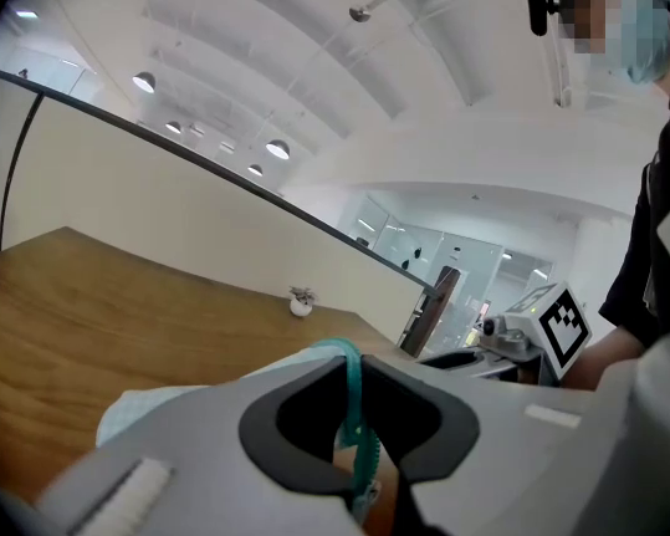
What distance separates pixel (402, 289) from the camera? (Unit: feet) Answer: 3 feet from the camera.
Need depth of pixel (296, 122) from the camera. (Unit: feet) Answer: It's roughly 12 feet from the lens.
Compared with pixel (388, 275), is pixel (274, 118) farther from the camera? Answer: yes
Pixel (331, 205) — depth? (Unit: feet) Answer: Roughly 13 feet from the viewpoint.
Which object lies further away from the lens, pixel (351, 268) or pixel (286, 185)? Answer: The farther one is pixel (286, 185).
